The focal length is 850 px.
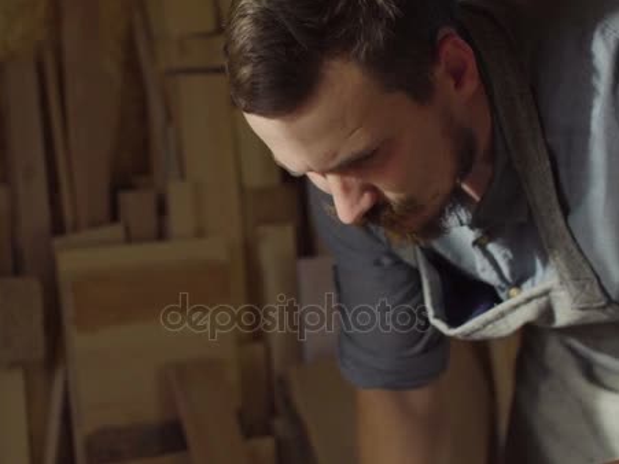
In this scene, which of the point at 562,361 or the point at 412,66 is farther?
the point at 562,361

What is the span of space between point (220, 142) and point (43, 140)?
29 centimetres

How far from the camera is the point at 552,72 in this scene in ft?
2.44

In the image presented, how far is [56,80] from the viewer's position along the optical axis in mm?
1395

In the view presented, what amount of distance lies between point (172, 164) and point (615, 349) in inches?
30.8

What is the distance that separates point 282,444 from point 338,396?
14 cm

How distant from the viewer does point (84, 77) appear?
1.39 m

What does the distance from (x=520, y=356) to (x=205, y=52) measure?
0.71 m

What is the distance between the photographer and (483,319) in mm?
921

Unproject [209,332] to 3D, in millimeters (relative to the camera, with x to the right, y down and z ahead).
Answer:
(-171, 172, 1446)

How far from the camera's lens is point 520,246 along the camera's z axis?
862 millimetres

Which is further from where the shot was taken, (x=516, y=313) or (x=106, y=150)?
(x=106, y=150)

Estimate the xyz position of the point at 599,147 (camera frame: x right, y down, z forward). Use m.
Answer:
(0.24, -0.07, 0.72)

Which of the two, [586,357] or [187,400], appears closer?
[586,357]

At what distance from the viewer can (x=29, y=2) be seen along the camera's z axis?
1.37m

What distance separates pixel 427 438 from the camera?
106cm

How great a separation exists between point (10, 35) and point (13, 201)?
0.88ft

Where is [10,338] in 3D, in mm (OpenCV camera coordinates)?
(-479, 170, 1356)

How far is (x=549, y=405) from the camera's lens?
3.61 ft

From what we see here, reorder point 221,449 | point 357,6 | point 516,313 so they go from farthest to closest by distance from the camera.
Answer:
1. point 221,449
2. point 516,313
3. point 357,6

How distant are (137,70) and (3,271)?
1.33 ft

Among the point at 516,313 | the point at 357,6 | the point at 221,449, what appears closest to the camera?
the point at 357,6

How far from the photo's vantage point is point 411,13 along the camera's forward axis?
0.68 meters
